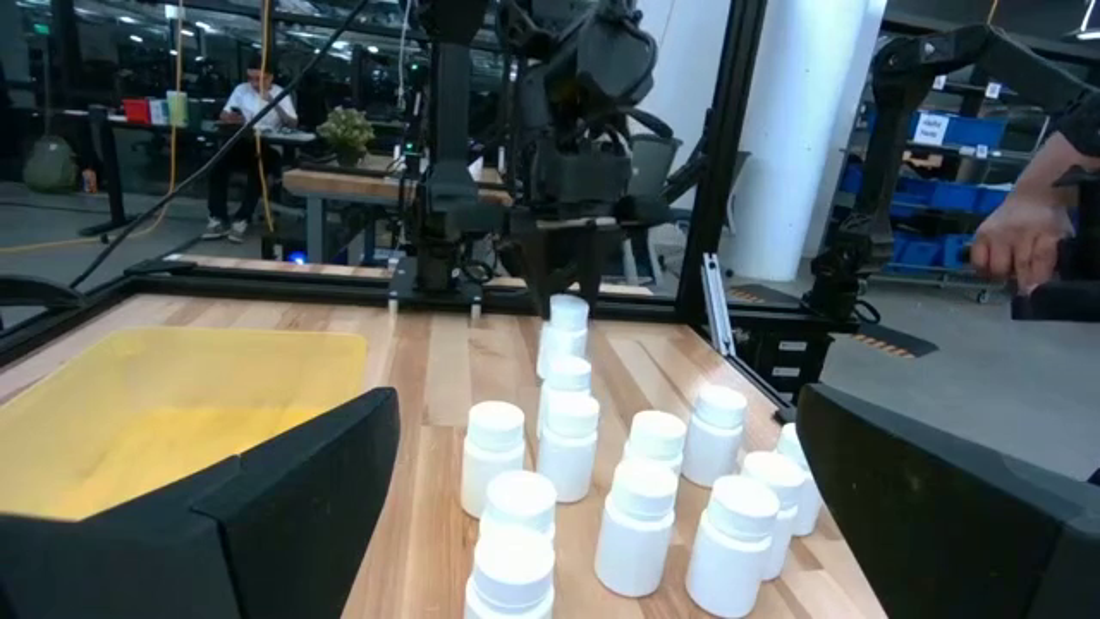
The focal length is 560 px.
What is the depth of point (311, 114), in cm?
372.4
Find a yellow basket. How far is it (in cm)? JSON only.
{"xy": [169, 398], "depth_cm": 44.3}
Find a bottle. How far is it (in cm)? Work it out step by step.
Location: (731, 549)
Endpoints: (697, 537), (767, 556)
Size in the image = √((767 − 697)² + (556 − 537)²) = 73 px
True size ≈ 3.7 cm
Depth = focal length × true size ÷ size in the image = 560 × 3.7 ÷ 73 = 28.4 cm
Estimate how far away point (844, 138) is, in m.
4.267
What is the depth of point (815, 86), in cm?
359.4
